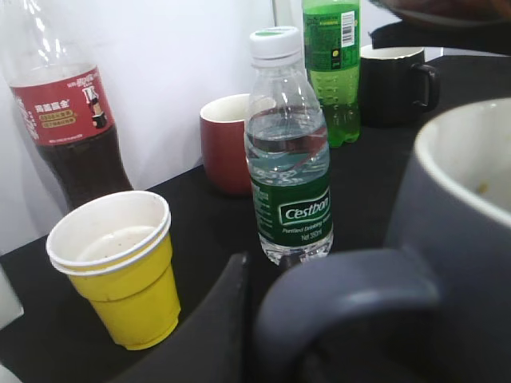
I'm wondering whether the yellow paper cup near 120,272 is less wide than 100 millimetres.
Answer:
Yep.
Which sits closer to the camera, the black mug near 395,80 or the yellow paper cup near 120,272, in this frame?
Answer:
The yellow paper cup.
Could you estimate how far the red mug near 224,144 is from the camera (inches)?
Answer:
~14 inches.
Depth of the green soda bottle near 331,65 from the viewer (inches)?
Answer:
~16 inches.
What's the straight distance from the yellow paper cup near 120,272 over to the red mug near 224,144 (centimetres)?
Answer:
~18 centimetres.
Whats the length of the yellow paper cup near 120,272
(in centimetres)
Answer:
~10 centimetres.
